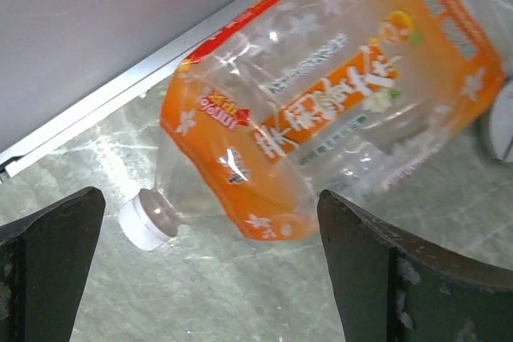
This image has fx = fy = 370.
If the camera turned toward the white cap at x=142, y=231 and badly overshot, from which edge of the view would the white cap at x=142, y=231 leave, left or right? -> right
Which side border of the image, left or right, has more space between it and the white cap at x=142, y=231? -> right
